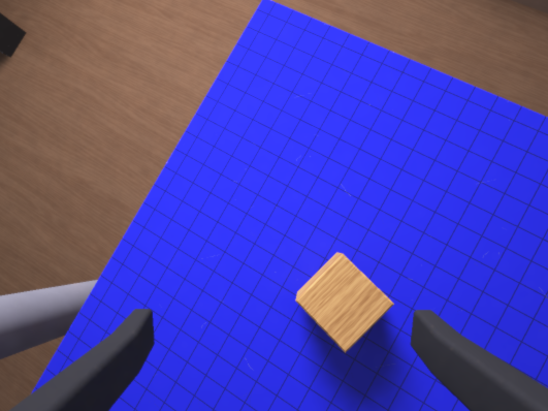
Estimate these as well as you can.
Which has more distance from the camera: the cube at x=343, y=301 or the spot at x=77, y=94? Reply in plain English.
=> The spot at x=77, y=94, by depth.
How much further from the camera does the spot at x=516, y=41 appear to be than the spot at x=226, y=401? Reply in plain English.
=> 937 millimetres farther.
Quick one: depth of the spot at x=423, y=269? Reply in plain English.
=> Somewhere near 311 millimetres.
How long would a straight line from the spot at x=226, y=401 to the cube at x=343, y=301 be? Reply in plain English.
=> It comes to 159 millimetres.
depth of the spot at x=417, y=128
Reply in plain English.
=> Its depth is about 326 millimetres.
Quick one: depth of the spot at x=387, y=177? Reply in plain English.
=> Approximately 324 millimetres.
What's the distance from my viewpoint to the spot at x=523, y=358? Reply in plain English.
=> The camera is 294 millimetres from the spot at x=523, y=358.
